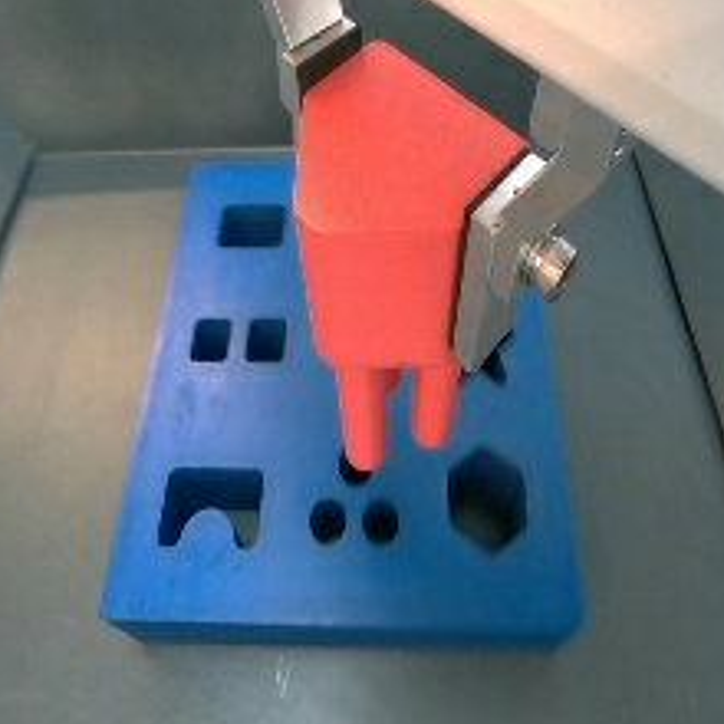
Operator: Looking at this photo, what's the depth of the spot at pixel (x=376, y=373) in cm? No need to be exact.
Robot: 15
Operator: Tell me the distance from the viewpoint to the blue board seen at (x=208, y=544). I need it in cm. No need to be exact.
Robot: 26
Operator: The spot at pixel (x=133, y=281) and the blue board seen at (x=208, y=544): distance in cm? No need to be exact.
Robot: 20
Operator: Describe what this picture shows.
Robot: A metal gripper holds a red pronged piece above a blue board with holes of various shapes, which sits on a grey surface.
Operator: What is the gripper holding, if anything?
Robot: It is holding a red block with round prongs at the bottom.
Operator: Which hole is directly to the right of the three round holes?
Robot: The hexagonal hole is to the right of the three round holes.
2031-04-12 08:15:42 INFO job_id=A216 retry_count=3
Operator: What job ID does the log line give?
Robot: The job ID is A216.
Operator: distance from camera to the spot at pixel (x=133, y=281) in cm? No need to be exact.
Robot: 39
